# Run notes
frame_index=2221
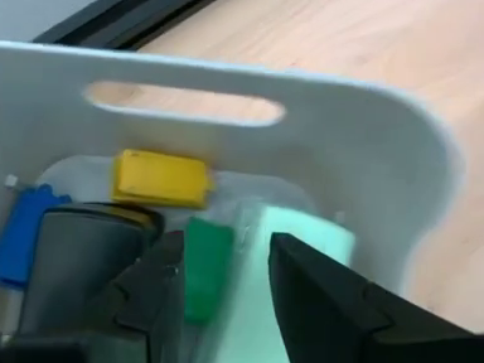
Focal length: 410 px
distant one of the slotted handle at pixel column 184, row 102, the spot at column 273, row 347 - the slotted handle at pixel column 184, row 102
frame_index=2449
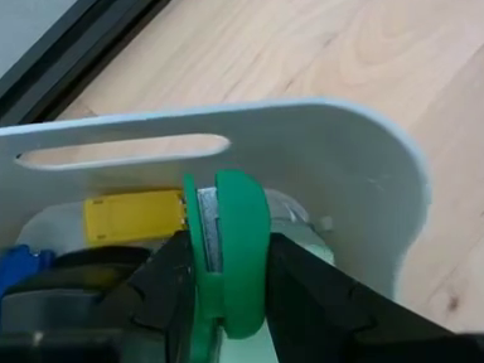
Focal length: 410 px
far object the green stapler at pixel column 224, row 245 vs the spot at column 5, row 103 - the spot at column 5, row 103
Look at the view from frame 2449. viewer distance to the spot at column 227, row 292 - 9.4 cm
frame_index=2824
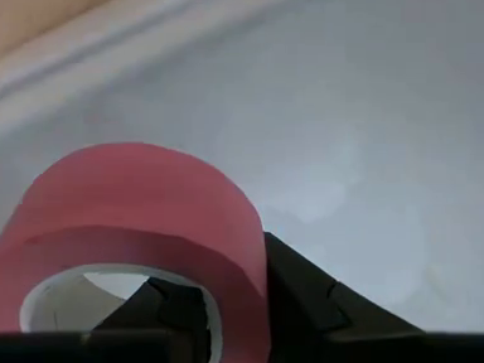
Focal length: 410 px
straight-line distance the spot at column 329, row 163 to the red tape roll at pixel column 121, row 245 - 10.9 cm
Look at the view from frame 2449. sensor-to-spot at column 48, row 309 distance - 10.0 cm
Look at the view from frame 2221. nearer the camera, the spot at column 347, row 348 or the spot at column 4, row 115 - the spot at column 347, row 348
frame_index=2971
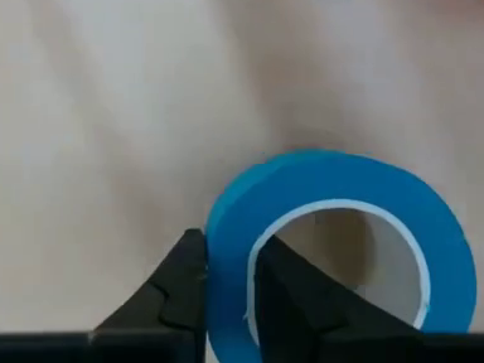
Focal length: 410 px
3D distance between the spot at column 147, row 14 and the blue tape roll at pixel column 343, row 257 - 9.1 cm
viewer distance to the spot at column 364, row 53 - 12.1 cm
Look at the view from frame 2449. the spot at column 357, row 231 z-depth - 12.3 cm
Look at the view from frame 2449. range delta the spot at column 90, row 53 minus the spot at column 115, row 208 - 2.1 cm
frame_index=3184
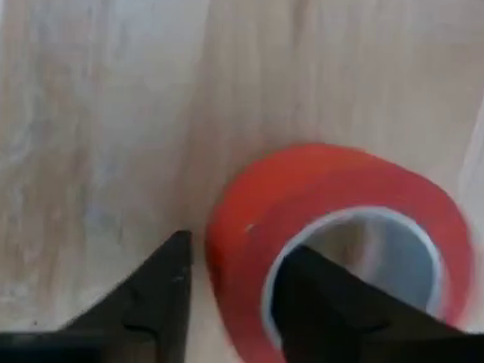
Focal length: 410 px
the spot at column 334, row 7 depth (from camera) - 9.8 cm
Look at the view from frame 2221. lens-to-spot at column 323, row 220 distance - 11.8 cm
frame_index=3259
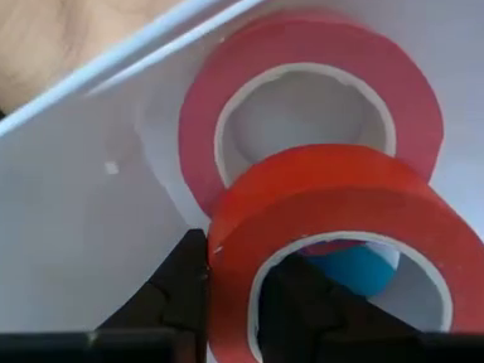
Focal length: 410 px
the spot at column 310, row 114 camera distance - 11.8 cm
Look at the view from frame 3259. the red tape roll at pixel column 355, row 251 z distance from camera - 10.6 cm
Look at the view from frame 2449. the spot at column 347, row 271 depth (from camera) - 13.6 cm
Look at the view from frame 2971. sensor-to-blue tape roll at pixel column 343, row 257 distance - 12.8 cm
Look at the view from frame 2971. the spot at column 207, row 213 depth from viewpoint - 12.2 cm
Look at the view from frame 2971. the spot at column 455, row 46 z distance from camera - 12.4 cm
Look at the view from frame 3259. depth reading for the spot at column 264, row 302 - 8.8 cm
